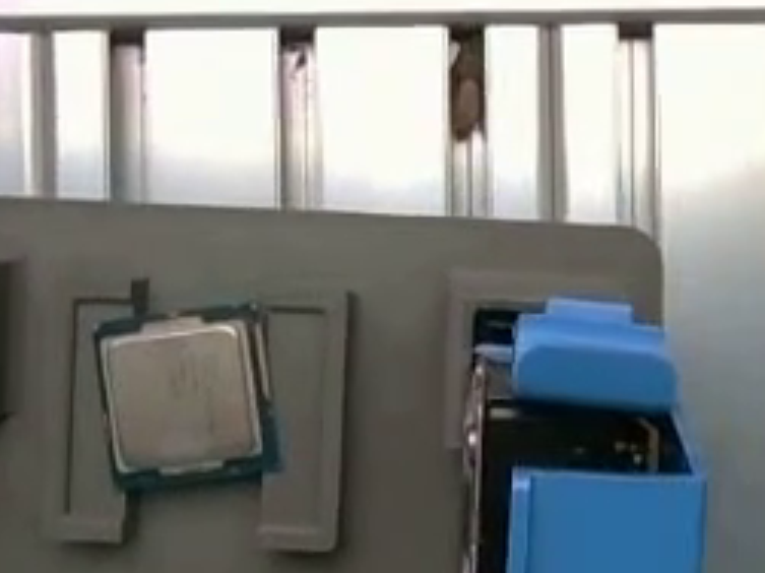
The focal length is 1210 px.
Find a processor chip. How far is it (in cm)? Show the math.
Position in the image: (184, 373)
Edges: (103, 408), (267, 387)
Size in pixels = √((267 - 103)² + (408 - 387)²) = 165 px
True size ≈ 3.6 cm
Distance from the camera = focal length · true size / size in pixels = 1210 · 3.6 / 165 = 26.4 cm
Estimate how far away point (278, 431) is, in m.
0.268
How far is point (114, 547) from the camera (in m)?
0.274
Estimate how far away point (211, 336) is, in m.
0.264
